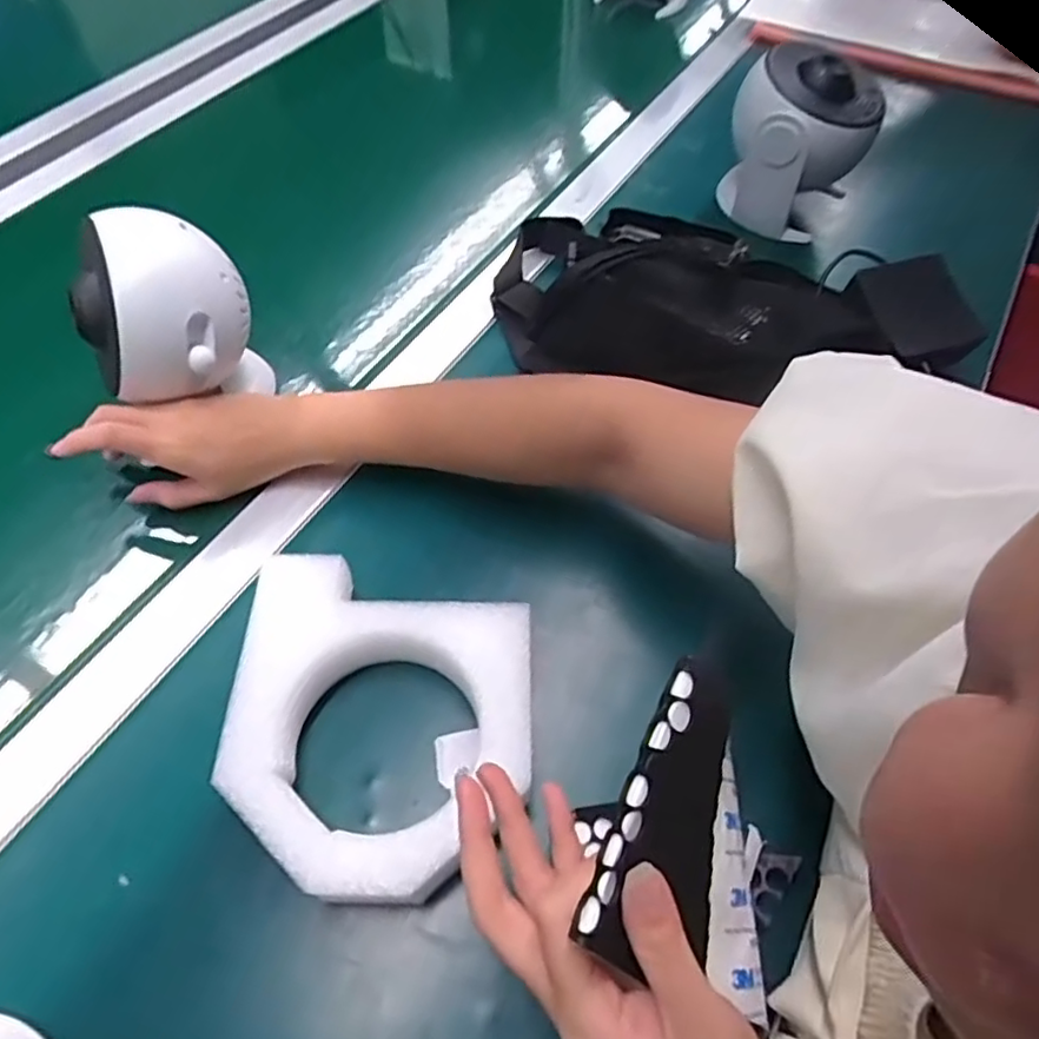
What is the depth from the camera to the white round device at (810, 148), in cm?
62.4
